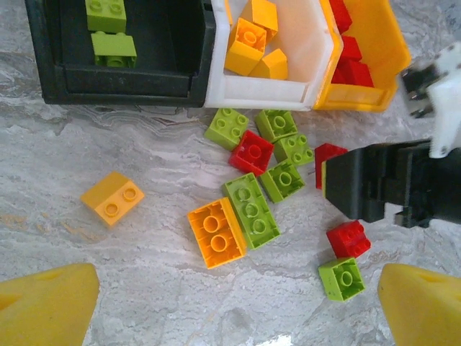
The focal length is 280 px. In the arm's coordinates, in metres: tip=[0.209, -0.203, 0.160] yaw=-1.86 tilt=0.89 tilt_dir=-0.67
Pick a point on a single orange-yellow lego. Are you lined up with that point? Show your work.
Single orange-yellow lego: pixel (112, 198)
Where the gripper would land if lowered vertically: (158, 280)
Error right in the picture: about -0.043 m
Error up in the picture: about 0.053 m
Picture right, in the arm's axes = (cos(yaw), sin(yaw)) = (cos(-1.86), sin(-1.86)) = (-0.285, -0.958)
Picture up, in the arm's axes = (-sin(yaw), cos(yaw)) = (0.958, -0.285)
Move = error right * picture right + error up * picture up = -0.043 * (-0.285, -0.958) + 0.053 * (0.958, -0.285) = (0.063, 0.026) m
New position = tip + move = (0.209, -0.203) + (0.063, 0.026) = (0.272, -0.177) m
Length of the move = sqrt(0.063^2 + 0.026^2) = 0.068 m
Lined up (within 0.02 m)? 0.068 >= 0.02, so no
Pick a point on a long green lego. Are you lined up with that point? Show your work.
Long green lego: pixel (251, 209)
Where the gripper would land if lowered vertically: (158, 280)
Error right in the picture: about 0.076 m
Error up in the picture: about 0.062 m
Picture right, in the arm's axes = (cos(yaw), sin(yaw)) = (cos(-1.86), sin(-1.86)) = (-0.285, -0.958)
Picture up, in the arm's axes = (-sin(yaw), cos(yaw)) = (0.958, -0.285)
Move = error right * picture right + error up * picture up = 0.076 * (-0.285, -0.958) + 0.062 * (0.958, -0.285) = (0.038, -0.090) m
New position = tip + move = (0.209, -0.203) + (0.038, -0.090) = (0.247, -0.293) m
Length of the move = sqrt(0.038^2 + (-0.090)^2) = 0.098 m
Lined up (within 0.02 m)? 0.098 >= 0.02, so no
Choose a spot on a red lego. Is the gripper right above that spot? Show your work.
Red lego: pixel (348, 238)
Where the gripper would land if lowered vertically: (158, 280)
Error right in the picture: about 0.177 m
Error up in the picture: about 0.040 m
Picture right, in the arm's axes = (cos(yaw), sin(yaw)) = (cos(-1.86), sin(-1.86)) = (-0.285, -0.958)
Picture up, in the arm's axes = (-sin(yaw), cos(yaw)) = (0.958, -0.285)
Move = error right * picture right + error up * picture up = 0.177 * (-0.285, -0.958) + 0.040 * (0.958, -0.285) = (-0.012, -0.181) m
New position = tip + move = (0.209, -0.203) + (-0.012, -0.181) = (0.197, -0.384) m
Length of the move = sqrt((-0.012)^2 + (-0.181)^2) = 0.181 m
Lined up (within 0.02 m)? 0.181 >= 0.02, so no
